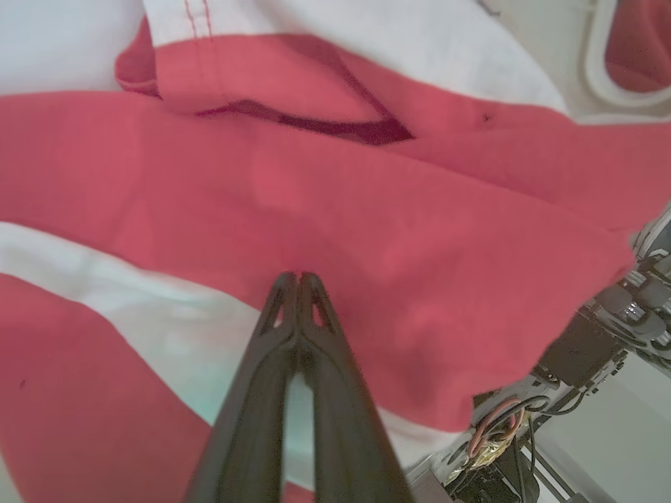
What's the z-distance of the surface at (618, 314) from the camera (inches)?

11.1 in.

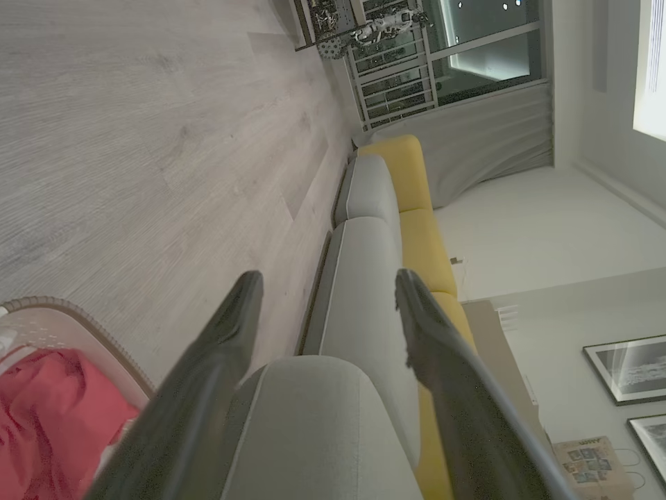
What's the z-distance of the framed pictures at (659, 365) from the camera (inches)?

75.2 in.

